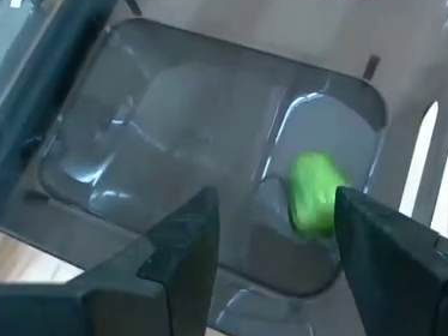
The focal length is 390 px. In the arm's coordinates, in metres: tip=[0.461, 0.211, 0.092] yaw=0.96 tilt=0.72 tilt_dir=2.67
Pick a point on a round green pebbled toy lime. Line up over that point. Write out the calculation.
Round green pebbled toy lime: at (315, 178)
Spot straight below the gripper: (287, 237)
Gap right in the image ~ 0.014 m
Gap up in the image ~ 0.021 m
Image right, in the arm's axes = (cos(yaw), sin(yaw)) = (cos(0.96), sin(0.96)) = (0.574, 0.819)
Image up, in the arm's axes = (-sin(yaw), cos(yaw)) = (-0.819, 0.574)
Move = gap right * image right + gap up * image up = 0.014 * (0.574, 0.819) + 0.021 * (-0.819, 0.574) = (-0.009, 0.024) m
New position = tip + move = (0.461, 0.211) + (-0.009, 0.024) = (0.452, 0.235) m
Length of the move = sqrt((-0.009)**2 + 0.024**2) = 0.026 m
Lined up before moving (within 0.02 m)? 0.026 >= 0.02, so no
